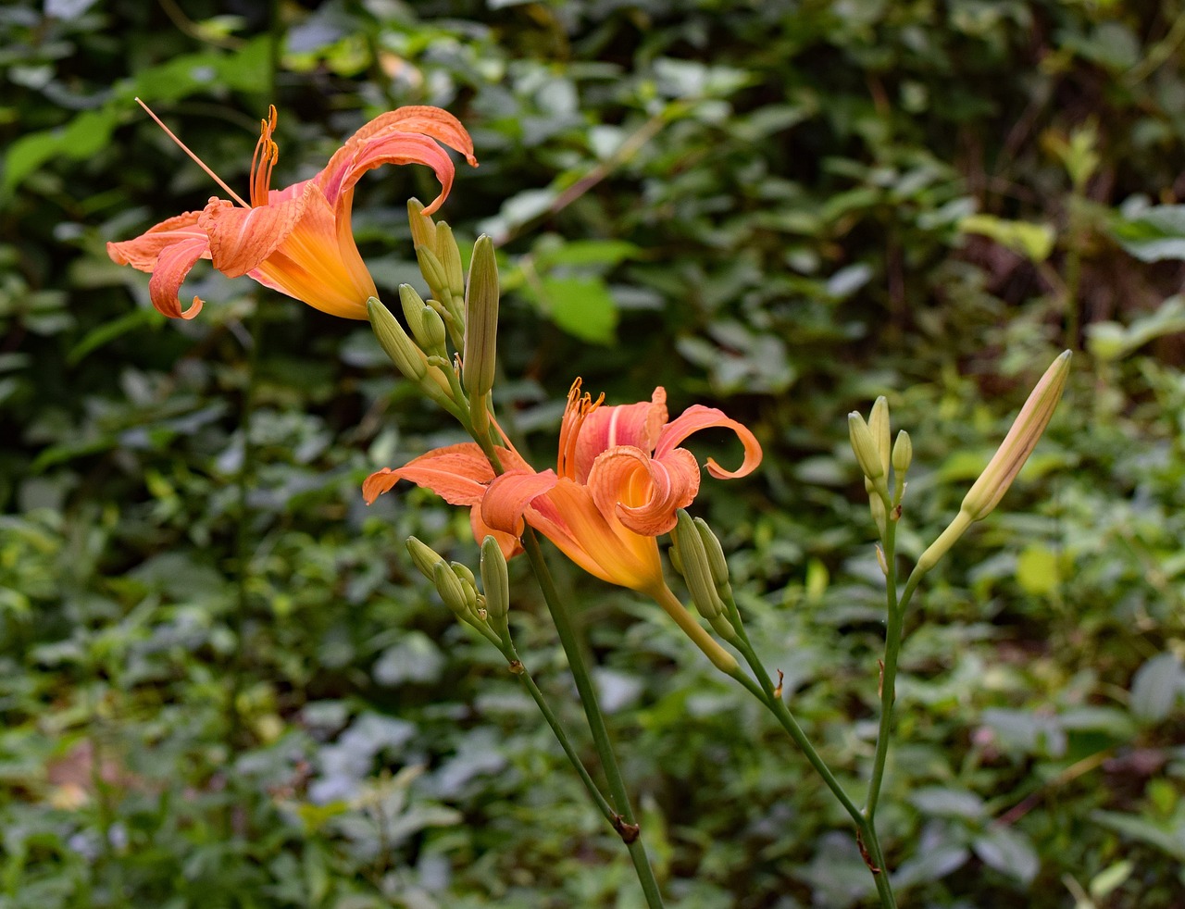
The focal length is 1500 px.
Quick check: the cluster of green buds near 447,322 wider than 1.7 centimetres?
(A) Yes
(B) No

A

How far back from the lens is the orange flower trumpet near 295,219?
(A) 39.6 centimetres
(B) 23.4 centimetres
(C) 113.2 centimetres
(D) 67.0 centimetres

A

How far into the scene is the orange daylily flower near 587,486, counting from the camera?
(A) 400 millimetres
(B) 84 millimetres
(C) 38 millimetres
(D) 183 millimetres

A

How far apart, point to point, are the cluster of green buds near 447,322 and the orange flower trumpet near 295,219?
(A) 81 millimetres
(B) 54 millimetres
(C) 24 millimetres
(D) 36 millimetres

B

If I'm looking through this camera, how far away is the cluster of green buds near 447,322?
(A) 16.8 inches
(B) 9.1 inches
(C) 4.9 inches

A

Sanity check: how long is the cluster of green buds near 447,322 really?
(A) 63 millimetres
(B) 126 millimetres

A

